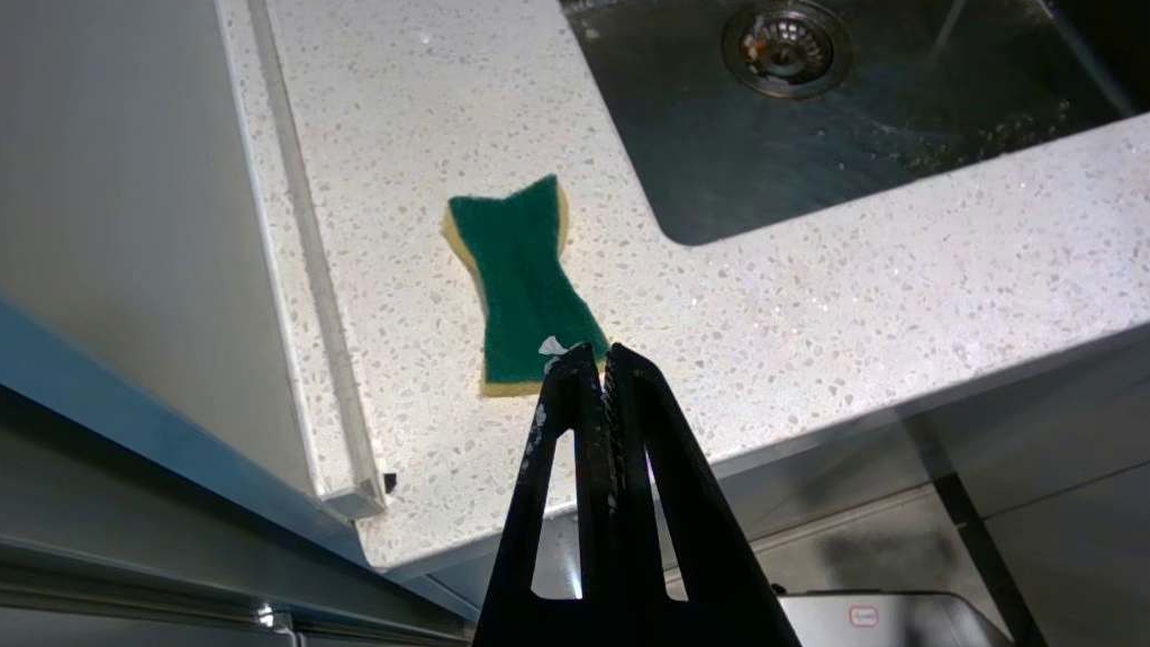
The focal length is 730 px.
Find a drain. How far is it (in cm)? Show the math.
Position in the image: (785, 39)
Edge pixels: (722, 48), (850, 48)
Apparent size = 850 - 722 = 128 px
Actual size ≈ 11.7 cm
Depth = focal length · actual size / apparent size = 730 · 11.7 / 128 = 66.7 cm
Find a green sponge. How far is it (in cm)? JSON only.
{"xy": [505, 231], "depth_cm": 34.1}
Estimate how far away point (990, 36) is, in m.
0.659
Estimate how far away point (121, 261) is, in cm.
17.6
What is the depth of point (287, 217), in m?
0.308
